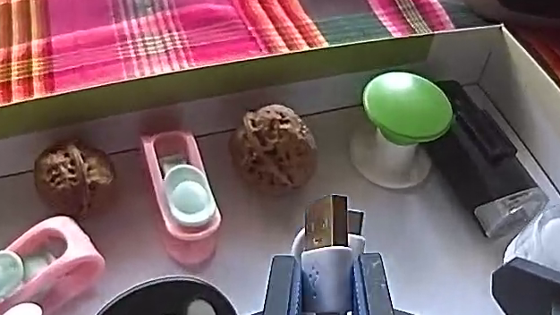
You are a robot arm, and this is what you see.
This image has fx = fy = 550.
To pick up the walnut at (x=270, y=146), how wide is it across?
[A] 1.1 inches
[B] 1.6 inches
Answer:
[A] 1.1 inches
Give me the range from the camera to the walnut at (x=270, y=146).
[A] 7.2 inches
[B] 3.5 inches
Answer:
[A] 7.2 inches
